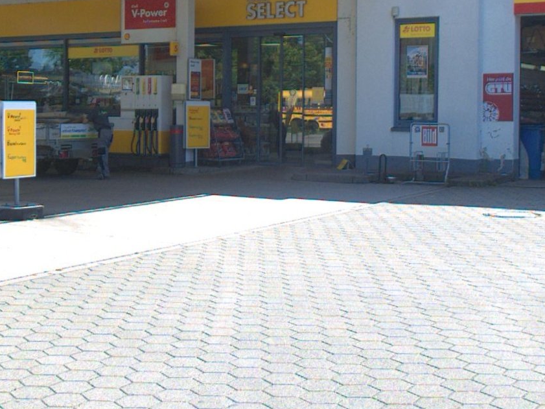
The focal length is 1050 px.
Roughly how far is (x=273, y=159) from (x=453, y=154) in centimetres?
652

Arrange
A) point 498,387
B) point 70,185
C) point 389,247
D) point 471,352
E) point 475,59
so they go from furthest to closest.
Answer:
point 475,59 > point 70,185 > point 389,247 > point 471,352 > point 498,387

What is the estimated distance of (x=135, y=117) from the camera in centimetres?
2357

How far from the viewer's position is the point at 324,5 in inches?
887

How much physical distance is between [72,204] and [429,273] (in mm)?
7601

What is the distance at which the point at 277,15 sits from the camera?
2305 cm

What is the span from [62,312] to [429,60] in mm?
14688

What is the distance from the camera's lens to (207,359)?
22.1ft

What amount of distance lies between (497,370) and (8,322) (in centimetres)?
347

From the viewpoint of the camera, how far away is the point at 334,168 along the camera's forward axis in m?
22.1

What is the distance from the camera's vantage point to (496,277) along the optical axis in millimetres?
9726

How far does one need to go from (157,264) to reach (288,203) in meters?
6.17

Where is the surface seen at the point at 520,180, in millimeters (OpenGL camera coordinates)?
(4725, 447, -20435)

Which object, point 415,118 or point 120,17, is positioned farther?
point 120,17

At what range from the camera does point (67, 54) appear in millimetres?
26218

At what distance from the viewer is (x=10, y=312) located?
8010 mm

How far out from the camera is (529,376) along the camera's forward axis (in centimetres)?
646

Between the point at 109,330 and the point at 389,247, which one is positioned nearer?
the point at 109,330

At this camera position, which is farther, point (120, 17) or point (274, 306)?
point (120, 17)

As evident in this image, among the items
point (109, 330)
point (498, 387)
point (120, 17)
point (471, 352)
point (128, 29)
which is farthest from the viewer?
point (120, 17)

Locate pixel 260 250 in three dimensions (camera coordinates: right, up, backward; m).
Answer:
(-0.13, -0.47, -11.33)

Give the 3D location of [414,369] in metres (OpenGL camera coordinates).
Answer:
(0.86, -0.95, -6.52)

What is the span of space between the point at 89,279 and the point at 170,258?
1371 millimetres
